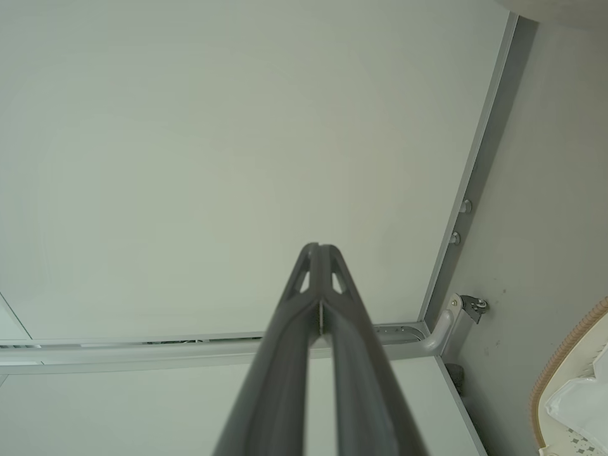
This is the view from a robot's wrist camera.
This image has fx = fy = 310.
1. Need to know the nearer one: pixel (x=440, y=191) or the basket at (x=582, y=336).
basket at (x=582, y=336)
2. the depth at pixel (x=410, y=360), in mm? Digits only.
815
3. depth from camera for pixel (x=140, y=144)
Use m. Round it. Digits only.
0.59
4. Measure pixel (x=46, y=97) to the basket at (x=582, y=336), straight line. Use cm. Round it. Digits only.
88
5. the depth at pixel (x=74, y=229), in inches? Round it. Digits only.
26
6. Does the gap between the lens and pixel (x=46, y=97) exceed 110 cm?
No.
